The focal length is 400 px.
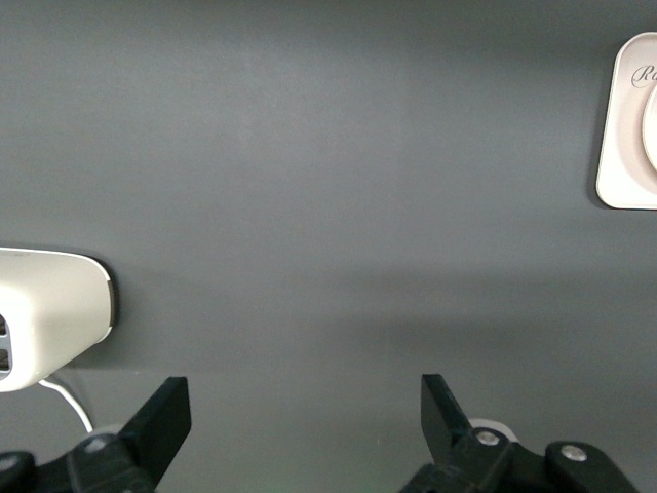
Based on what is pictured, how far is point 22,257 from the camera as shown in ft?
1.743

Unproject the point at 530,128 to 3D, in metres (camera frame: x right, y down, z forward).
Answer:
(0.268, -0.165, 0.534)

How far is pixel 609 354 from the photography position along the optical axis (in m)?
0.591

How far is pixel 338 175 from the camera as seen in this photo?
1.804ft

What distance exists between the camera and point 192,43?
52.1 cm

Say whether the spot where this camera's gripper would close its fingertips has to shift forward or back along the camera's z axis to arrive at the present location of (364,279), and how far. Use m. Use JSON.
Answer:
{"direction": "forward", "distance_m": 0.413}

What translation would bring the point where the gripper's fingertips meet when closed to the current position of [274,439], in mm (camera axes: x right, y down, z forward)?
(-80, 236, 464)

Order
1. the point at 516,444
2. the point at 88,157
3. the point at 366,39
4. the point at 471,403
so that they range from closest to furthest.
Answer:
the point at 516,444 < the point at 366,39 < the point at 88,157 < the point at 471,403

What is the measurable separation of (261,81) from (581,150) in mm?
444

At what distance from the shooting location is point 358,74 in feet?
1.722

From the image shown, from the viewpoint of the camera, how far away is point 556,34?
512mm

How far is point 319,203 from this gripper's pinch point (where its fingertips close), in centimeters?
41.4

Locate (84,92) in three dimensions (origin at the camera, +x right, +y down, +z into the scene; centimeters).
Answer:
(-33.5, -21.4, 53.5)

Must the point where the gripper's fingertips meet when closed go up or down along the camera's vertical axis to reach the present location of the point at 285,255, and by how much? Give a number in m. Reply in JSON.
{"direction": "up", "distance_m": 0.056}

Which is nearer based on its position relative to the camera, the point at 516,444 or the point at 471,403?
the point at 516,444

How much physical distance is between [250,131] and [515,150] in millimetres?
362

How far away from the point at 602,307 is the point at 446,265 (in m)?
0.240

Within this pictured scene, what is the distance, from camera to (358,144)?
54.2 cm

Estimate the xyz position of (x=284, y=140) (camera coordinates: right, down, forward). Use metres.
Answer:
(-0.064, -0.151, 0.543)

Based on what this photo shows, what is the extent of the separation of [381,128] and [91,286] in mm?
448

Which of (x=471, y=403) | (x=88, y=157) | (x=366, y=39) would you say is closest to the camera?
(x=366, y=39)

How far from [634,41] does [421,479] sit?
0.647m

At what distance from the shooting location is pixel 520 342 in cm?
59.1

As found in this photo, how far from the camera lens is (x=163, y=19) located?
1.692 ft

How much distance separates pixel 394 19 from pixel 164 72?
312 mm

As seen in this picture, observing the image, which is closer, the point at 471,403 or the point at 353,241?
the point at 353,241
